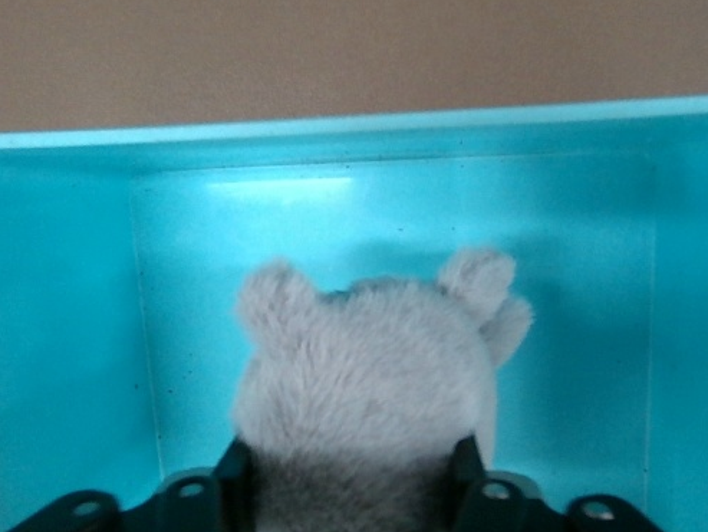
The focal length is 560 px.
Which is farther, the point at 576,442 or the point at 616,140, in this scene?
the point at 576,442

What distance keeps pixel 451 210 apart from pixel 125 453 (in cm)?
17.1

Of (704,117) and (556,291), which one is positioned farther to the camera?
(556,291)

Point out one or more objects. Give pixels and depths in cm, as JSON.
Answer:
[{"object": "grey plush toy", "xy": [366, 397], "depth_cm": 13.3}]

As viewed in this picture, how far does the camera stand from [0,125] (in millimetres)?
251

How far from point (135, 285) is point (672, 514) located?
24.5 centimetres

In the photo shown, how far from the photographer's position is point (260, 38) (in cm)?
22.8

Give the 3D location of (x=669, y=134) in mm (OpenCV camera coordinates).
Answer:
(99, -41, 166)

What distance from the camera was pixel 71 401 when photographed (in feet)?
0.695

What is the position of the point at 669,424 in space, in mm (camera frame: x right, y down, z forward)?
(128, 65, 218)

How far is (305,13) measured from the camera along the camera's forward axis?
22.3 centimetres

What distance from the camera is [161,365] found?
259mm

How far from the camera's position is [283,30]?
0.226m

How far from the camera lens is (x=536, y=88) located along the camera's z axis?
215 mm

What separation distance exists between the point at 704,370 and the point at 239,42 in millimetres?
218

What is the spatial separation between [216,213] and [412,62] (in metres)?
0.104

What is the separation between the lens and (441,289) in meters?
0.161

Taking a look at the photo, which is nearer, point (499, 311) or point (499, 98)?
point (499, 311)
